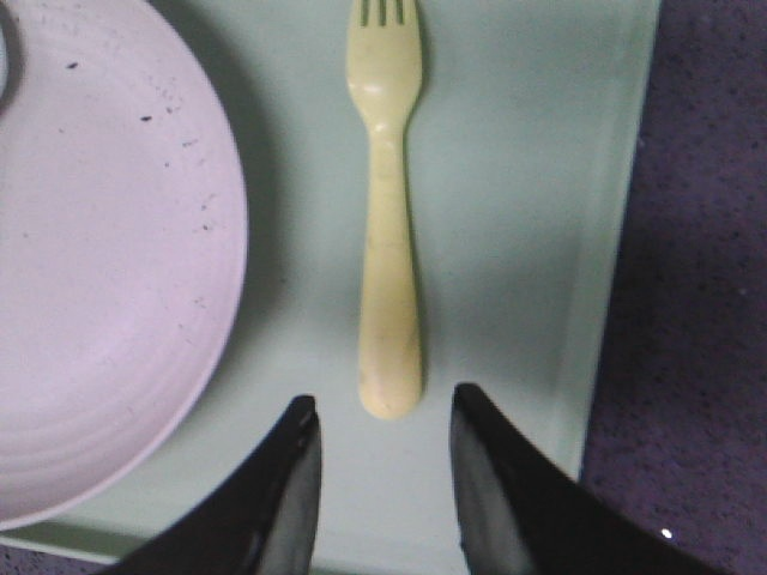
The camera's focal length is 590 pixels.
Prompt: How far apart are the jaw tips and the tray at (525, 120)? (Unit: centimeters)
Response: 13.3

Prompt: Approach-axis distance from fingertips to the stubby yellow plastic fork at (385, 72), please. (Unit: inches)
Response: 4.6

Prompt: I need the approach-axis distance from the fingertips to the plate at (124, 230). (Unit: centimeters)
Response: 10.5

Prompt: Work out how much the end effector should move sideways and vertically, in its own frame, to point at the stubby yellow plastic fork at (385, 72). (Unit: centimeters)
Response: 0.2 left / 6.4 up

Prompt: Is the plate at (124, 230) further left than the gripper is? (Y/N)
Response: Y

